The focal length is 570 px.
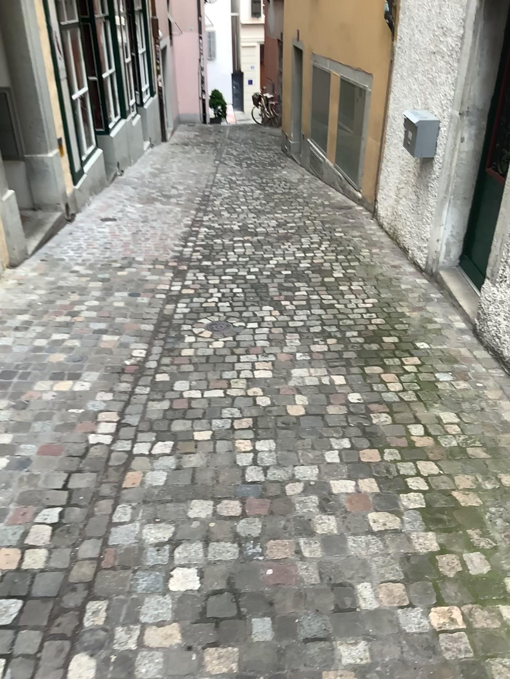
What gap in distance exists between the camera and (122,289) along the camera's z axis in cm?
434

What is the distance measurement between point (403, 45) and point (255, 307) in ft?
8.31

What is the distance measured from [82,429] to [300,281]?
2.37 meters

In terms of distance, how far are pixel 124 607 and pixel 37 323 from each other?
2.39 m

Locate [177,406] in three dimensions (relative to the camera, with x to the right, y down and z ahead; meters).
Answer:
(-0.39, 0.38, 2.90)

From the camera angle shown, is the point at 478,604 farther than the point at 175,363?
No

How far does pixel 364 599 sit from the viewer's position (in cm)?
181

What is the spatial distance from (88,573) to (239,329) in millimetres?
2061

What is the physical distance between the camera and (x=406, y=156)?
15.4 ft

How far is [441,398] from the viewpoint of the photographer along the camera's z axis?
9.65 ft

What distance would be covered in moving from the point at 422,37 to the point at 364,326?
2431mm

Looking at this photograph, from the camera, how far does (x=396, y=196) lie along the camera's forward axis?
16.3 feet

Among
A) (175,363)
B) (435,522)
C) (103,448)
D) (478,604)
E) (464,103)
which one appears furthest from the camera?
(464,103)

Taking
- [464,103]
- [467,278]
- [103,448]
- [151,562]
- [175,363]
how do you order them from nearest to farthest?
[151,562], [103,448], [175,363], [464,103], [467,278]

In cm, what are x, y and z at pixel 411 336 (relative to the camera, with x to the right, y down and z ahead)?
(101, 3, 362)

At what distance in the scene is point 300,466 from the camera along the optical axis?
244cm

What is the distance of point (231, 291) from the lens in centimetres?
436

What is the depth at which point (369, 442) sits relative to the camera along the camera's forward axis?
102 inches

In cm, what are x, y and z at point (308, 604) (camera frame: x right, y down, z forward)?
(17, 86, 180)

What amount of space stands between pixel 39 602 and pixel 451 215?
3725 millimetres

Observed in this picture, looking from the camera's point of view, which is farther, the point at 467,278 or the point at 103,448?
the point at 467,278

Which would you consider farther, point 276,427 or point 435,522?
point 276,427

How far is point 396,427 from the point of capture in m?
2.70
